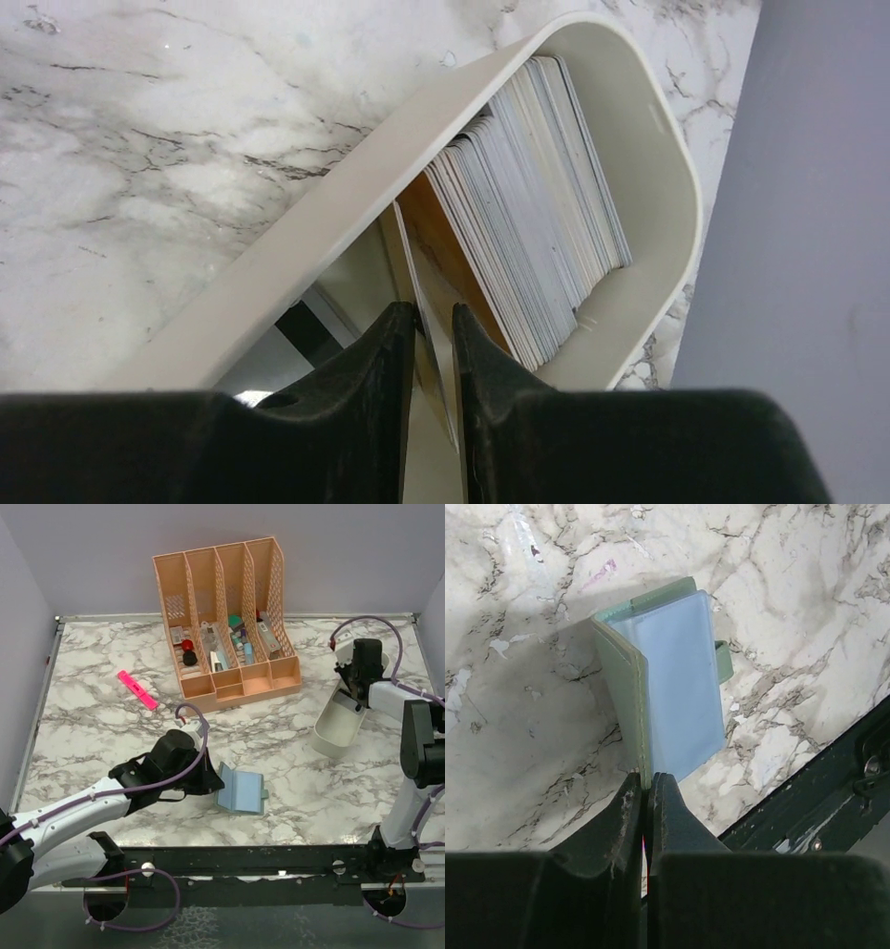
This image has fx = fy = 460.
Query: Give me the direct distance from the white oblong tray seen at (314, 247) to the point at (296, 268).
Result: 0.007 m
Query: Depth of the white oblong tray seen at (314, 247) from the viewer?
Result: 0.110 m
Query: is the point at (827, 34) more distant from the lens than the point at (241, 122)
(Y/N)
Result: Y
Query: What's the z-distance of the point at (770, 108) from the camera?
Result: 0.326 m
Query: Which sits in front relative to the camera, the point at (296, 268) or the point at (213, 264)?
Result: The point at (296, 268)
Query: What distance separates the point at (217, 37) from the camera?
Result: 0.148 m
Query: Less than 0.17 m from the camera: is that where the point at (160, 353) is? (Y/N)
Result: Y
